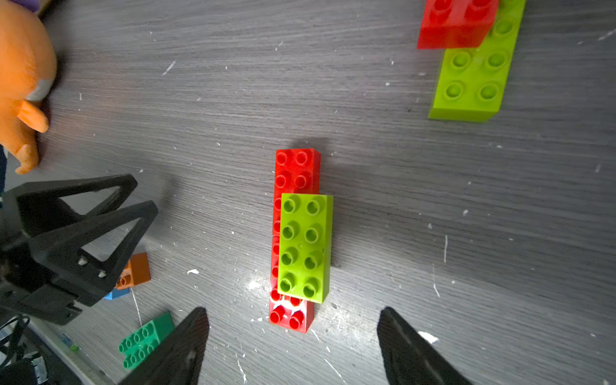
Input: Range to point (546,282) in cm?
Output: about 12.0 centimetres
Input: Point (156,122) or point (315,141): which one is nearer the camera?
Output: point (315,141)
Input: If I drew a straight line from point (156,122) to point (546,282), how long would it be in cm?
Output: about 35.4 centimetres
Input: Which is closer: point (111,367), point (324,316)?
Output: point (324,316)
Input: Can you tell how far point (470,130) is from the camera in cm?
Output: about 13.5 centimetres
Input: For this image, determine the depth of point (358,101). Report lengths in cm.
Output: about 16.2 centimetres
Input: Checking: how far is point (324,316) from point (111,367) in cm?
Output: about 31.4 centimetres
